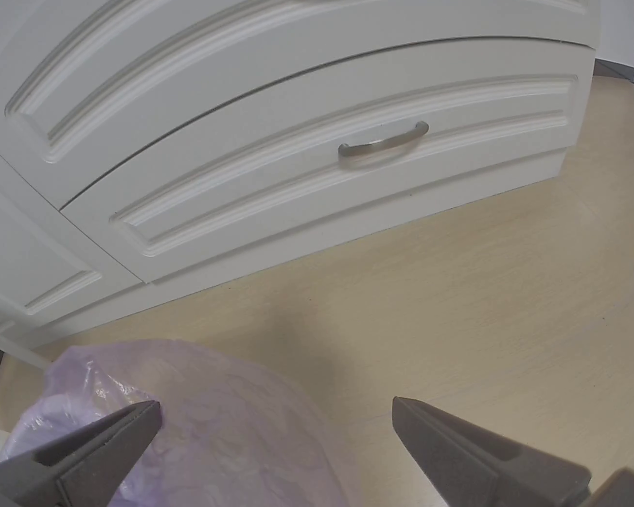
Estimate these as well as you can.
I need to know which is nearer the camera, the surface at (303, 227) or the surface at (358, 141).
the surface at (358, 141)
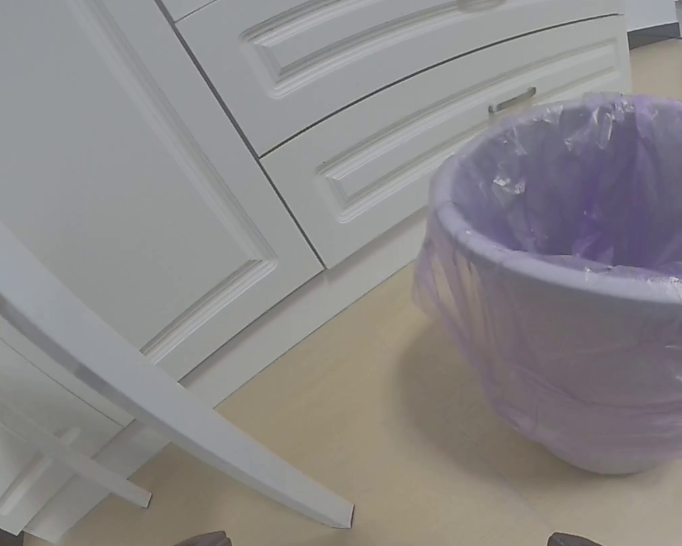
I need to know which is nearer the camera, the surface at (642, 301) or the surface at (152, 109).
the surface at (642, 301)
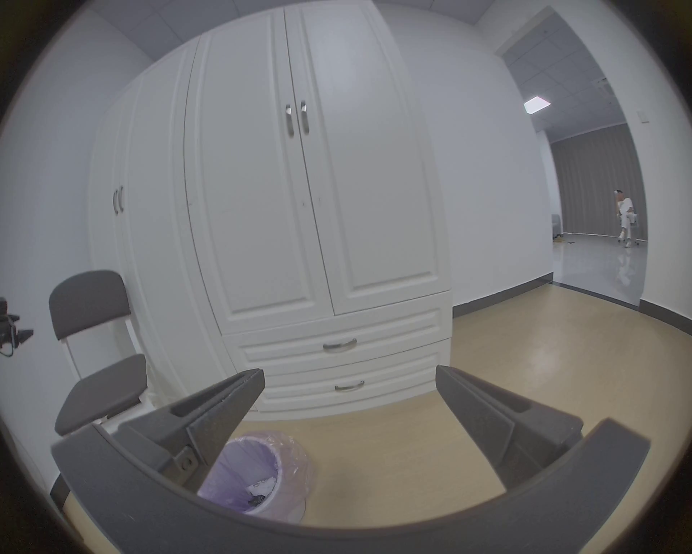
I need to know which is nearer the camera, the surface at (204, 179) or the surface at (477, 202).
the surface at (204, 179)
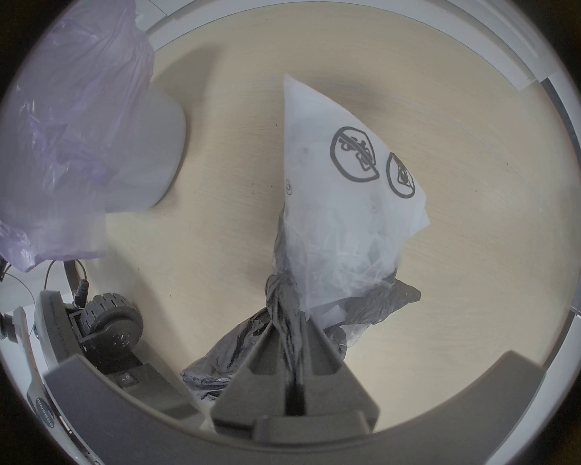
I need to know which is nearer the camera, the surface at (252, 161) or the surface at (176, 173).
the surface at (252, 161)
